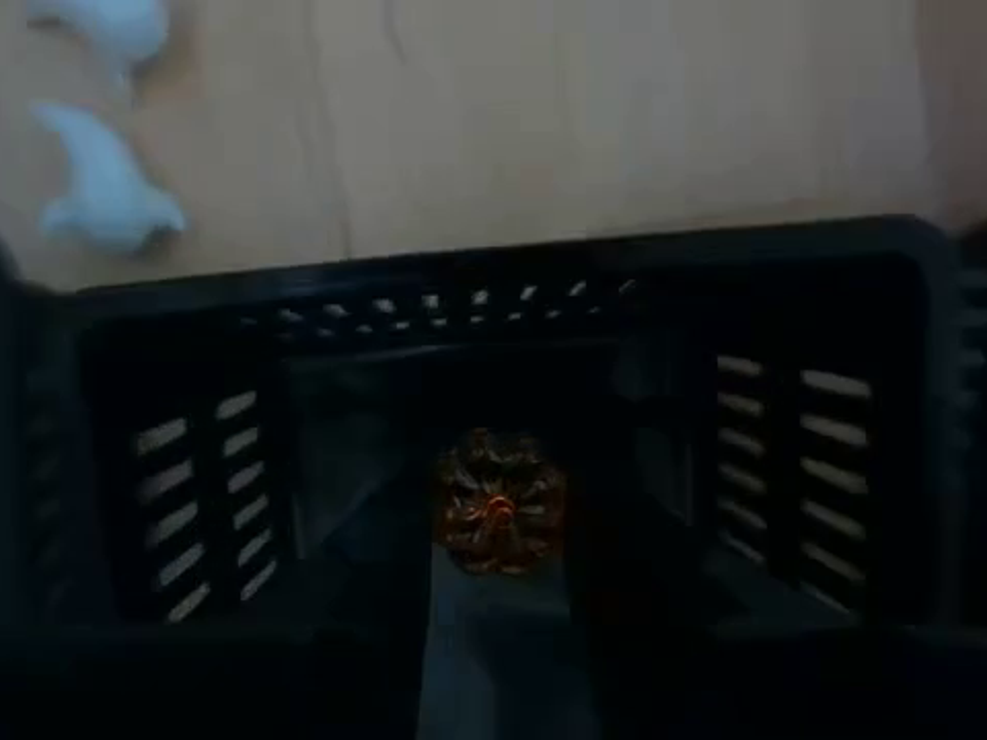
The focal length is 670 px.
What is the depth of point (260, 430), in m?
0.125
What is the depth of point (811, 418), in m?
0.096
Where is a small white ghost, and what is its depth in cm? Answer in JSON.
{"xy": [114, 208], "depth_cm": 12.6}
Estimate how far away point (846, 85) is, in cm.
12.6
